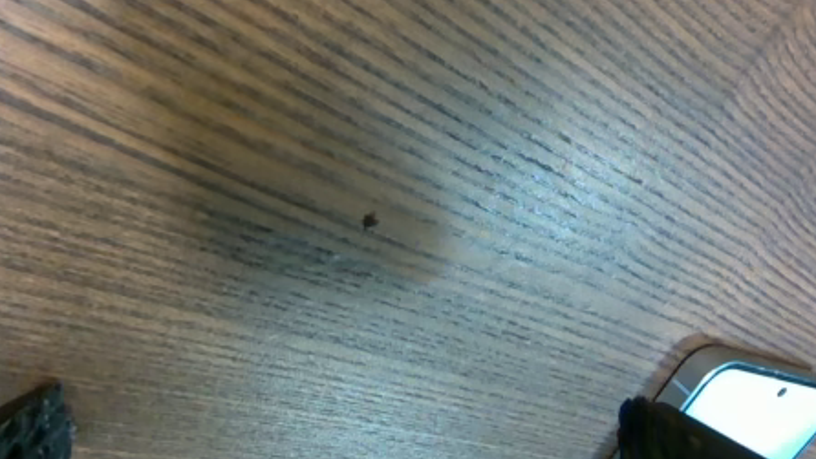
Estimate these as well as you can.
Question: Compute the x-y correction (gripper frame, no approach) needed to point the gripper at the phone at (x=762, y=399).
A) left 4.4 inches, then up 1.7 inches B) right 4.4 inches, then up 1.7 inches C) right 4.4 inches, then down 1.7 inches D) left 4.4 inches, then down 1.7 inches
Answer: C

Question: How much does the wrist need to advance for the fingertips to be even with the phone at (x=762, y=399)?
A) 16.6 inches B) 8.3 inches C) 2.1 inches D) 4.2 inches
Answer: C

